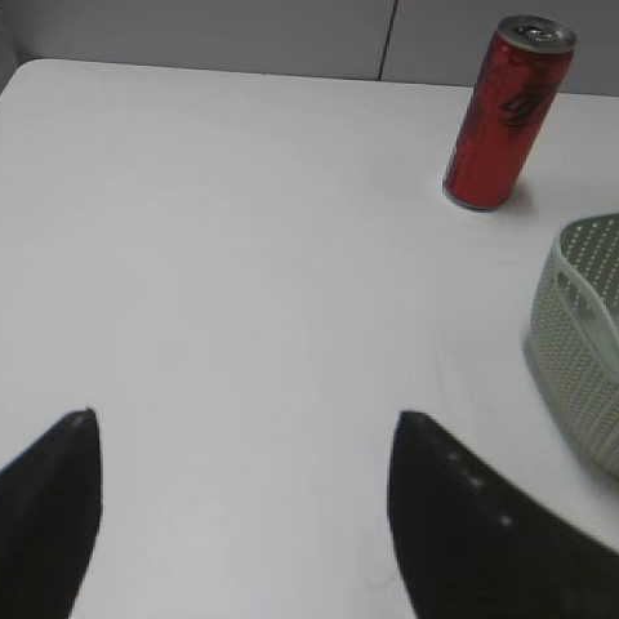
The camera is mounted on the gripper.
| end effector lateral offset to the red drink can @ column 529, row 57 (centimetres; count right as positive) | 19.8 |
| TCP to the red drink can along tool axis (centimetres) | 36.4 |
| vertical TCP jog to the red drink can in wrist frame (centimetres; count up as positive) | 7.0 |
